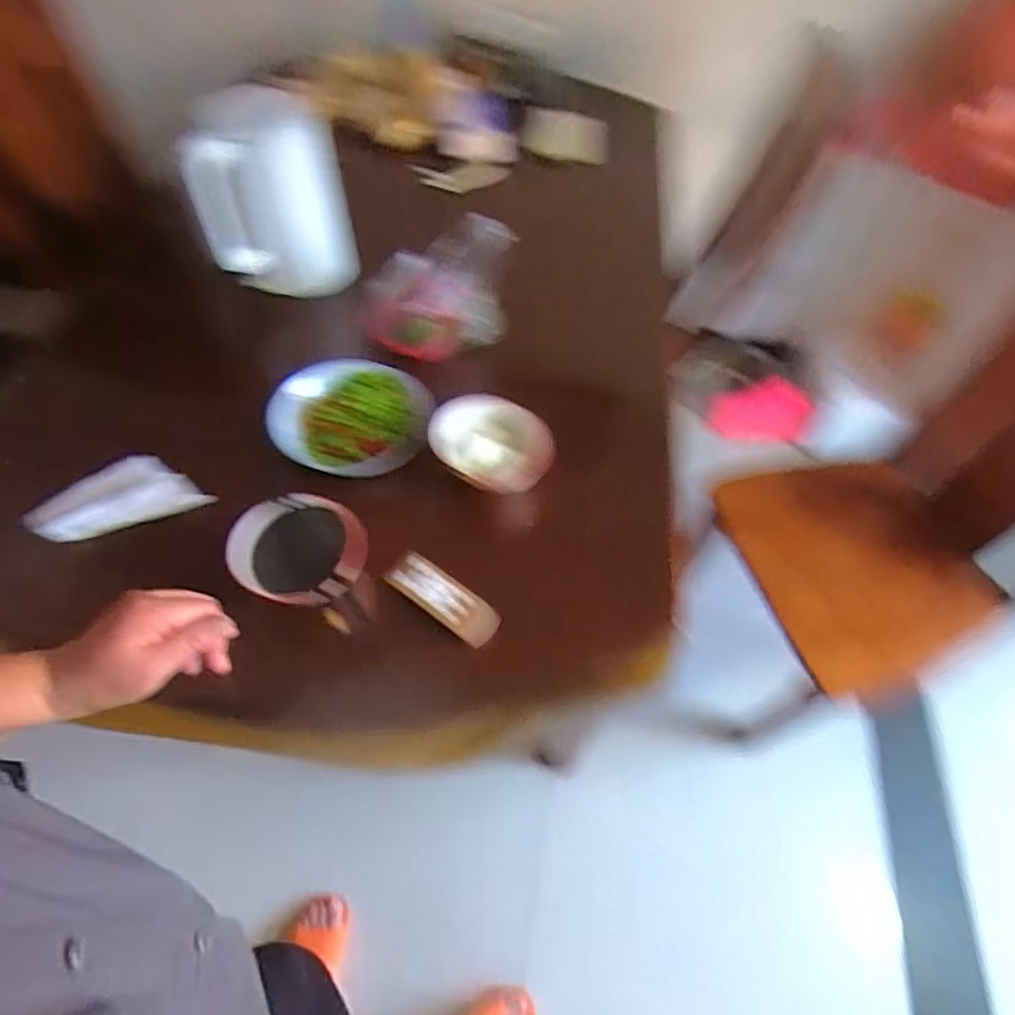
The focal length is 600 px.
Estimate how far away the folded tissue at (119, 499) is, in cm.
69.3
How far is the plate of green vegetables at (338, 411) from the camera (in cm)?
75.5
